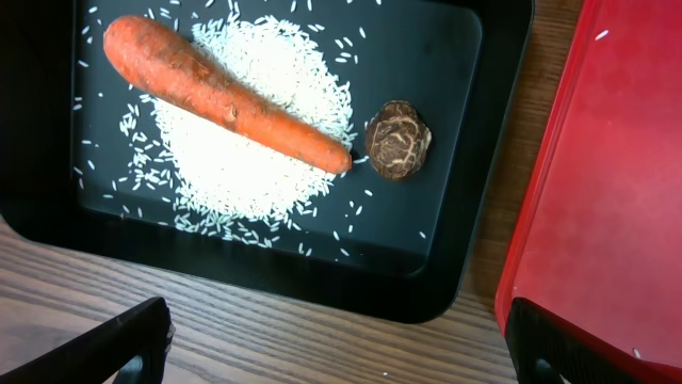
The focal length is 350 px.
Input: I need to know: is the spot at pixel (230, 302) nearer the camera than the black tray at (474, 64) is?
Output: Nope
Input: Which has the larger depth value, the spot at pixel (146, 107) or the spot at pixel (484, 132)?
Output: The spot at pixel (146, 107)
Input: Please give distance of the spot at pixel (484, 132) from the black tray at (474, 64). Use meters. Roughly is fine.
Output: 0.05 m
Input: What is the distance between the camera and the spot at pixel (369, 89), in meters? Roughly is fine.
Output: 0.20 m
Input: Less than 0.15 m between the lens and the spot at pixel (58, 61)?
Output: Nope
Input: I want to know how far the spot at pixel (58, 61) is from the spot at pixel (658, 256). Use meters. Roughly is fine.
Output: 0.38 m
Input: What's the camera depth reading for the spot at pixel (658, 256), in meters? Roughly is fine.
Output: 0.21 m
